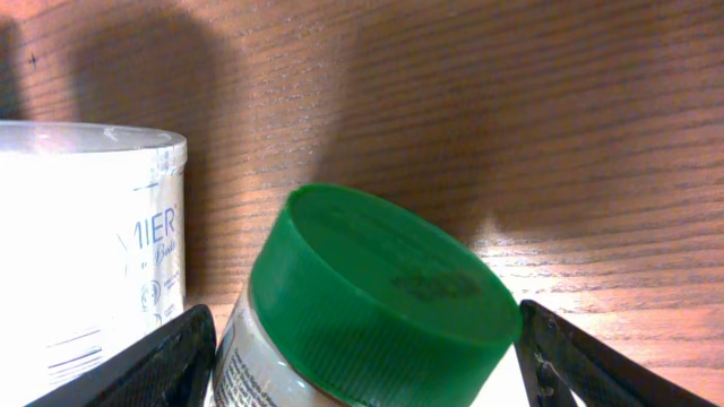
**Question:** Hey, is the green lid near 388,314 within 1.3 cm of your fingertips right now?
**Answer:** No.

